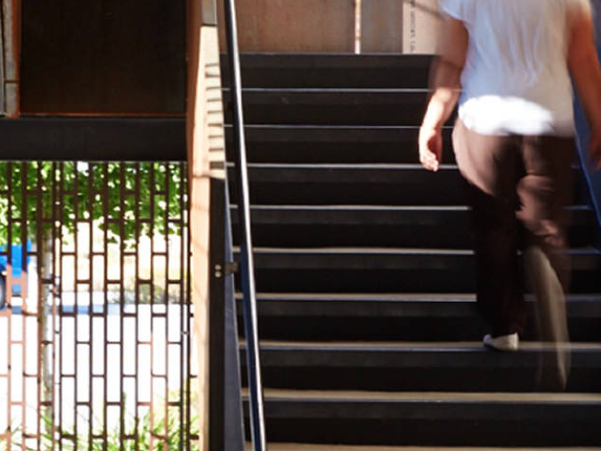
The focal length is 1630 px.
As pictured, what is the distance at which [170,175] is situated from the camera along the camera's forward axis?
9.88 metres

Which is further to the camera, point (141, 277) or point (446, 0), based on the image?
point (141, 277)

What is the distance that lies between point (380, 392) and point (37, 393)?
3728 millimetres

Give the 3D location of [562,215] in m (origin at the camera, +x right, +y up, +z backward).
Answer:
(1.04, 0.04, -6.68)

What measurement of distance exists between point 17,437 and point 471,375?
4665mm

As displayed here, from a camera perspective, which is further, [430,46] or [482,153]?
[430,46]

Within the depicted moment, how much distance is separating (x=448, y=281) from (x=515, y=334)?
54 cm

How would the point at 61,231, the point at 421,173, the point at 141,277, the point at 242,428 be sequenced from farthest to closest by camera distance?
the point at 141,277 → the point at 61,231 → the point at 421,173 → the point at 242,428

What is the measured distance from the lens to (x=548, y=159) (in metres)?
5.86

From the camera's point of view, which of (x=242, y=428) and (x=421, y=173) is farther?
(x=421, y=173)

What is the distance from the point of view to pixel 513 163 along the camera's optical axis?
18.9ft

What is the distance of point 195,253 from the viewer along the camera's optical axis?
7520mm

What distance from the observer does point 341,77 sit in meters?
7.99

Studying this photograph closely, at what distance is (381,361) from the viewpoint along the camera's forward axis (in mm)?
6245

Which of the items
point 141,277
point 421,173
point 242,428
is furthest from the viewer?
point 141,277

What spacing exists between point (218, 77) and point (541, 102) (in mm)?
1463

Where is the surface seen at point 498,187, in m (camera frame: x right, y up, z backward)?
(0.68, 0.13, -5.81)

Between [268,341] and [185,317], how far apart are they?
3.11 metres

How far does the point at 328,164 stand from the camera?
7241mm

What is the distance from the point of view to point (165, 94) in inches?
324

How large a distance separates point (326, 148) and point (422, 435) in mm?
1835

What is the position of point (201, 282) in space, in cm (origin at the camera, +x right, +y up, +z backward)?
(-46, -26, -754)

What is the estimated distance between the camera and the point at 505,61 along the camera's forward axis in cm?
562
